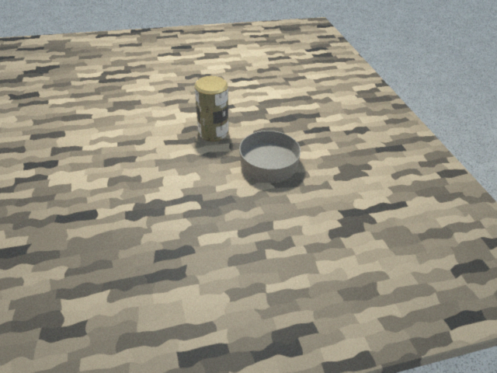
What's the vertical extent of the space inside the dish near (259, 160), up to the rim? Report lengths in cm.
3.0

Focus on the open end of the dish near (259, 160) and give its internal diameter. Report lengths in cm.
11.7

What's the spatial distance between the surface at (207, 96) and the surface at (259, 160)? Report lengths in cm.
16.0

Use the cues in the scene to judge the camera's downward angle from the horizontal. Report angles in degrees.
44

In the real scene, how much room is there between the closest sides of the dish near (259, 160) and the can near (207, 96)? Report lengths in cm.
6.0

